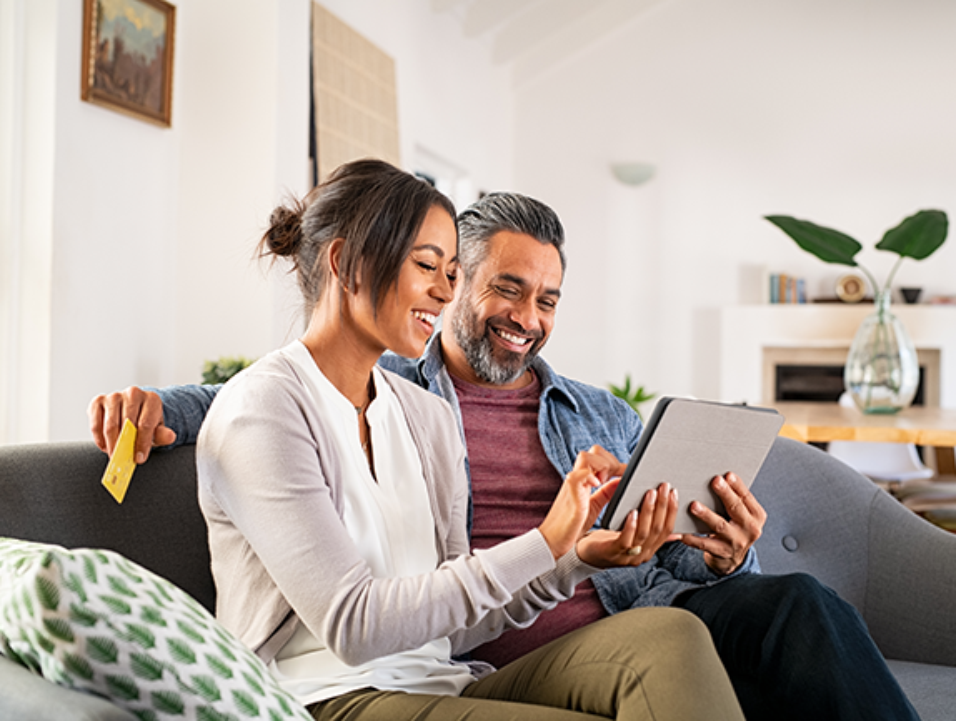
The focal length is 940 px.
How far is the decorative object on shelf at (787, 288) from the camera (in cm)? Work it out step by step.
Edge pixels: (769, 288), (805, 288)
Actual size ≈ 23.1 cm
Size in pixels = 805 - 769 = 36 px
Depth = focal length * actual size / size in pixels = 940 * 23.1 / 36 = 603.2 cm
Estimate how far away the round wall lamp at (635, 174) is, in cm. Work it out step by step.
Edge pixels: (610, 170), (656, 170)
Actual size ≈ 30.3 cm
Size in pixels = 656 - 610 = 46 px
Depth = focal length * actual size / size in pixels = 940 * 30.3 / 46 = 619.2 cm
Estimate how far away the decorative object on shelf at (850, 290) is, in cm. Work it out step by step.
Edge pixels: (835, 288), (866, 288)
Actual size ≈ 19.7 cm
Size in pixels = 866 - 835 = 31 px
Depth = focal length * actual size / size in pixels = 940 * 19.7 / 31 = 597.4 cm
